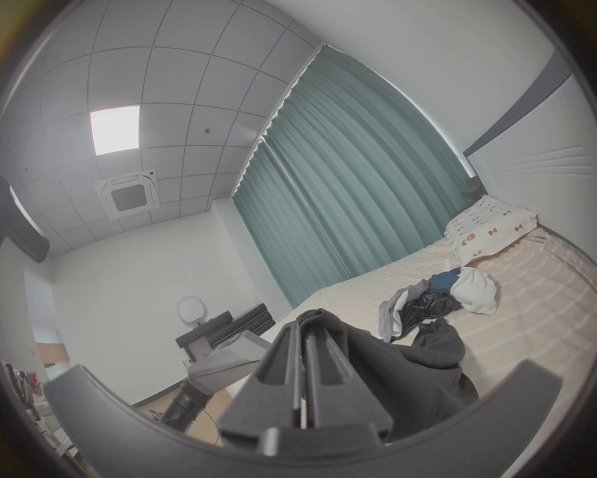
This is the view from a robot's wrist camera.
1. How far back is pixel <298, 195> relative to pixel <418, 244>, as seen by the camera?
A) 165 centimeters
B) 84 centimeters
B
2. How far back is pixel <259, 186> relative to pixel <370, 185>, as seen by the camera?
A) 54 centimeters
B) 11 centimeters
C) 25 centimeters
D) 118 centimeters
D
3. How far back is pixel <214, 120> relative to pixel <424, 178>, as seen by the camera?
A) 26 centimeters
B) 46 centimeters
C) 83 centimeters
B
